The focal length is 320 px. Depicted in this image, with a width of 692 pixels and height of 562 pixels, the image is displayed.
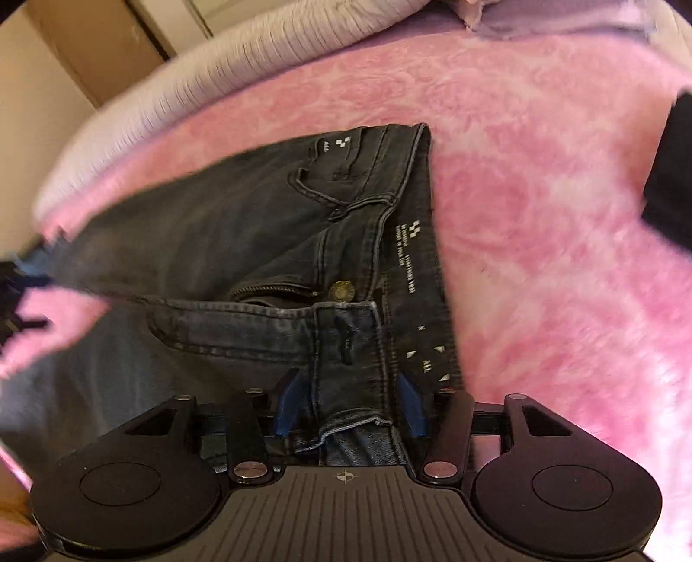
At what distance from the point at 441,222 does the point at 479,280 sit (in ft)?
0.20

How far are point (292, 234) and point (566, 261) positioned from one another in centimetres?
21.5

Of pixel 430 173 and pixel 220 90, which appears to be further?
pixel 220 90

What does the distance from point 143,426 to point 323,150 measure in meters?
0.32

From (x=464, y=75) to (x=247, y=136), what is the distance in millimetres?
346

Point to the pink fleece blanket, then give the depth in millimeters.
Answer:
[541,242], 201 millimeters

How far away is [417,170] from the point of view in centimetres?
26.1

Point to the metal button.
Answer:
[342,290]

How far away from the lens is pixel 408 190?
0.25 metres

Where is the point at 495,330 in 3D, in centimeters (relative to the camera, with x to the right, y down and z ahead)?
(9.4, 1.9, 18.4)

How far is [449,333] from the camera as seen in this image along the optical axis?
7.33 inches

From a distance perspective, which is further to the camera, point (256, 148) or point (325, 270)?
point (256, 148)

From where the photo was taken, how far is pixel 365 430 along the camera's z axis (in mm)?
151

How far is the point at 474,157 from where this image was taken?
0.883 feet

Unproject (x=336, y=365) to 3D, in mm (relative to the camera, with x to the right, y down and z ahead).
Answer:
(-4, 35, 171)

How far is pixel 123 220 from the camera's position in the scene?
1.438ft

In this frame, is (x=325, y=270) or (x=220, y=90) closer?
(x=325, y=270)

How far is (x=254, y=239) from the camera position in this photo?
0.896 feet

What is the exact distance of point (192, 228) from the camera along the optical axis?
0.32 metres
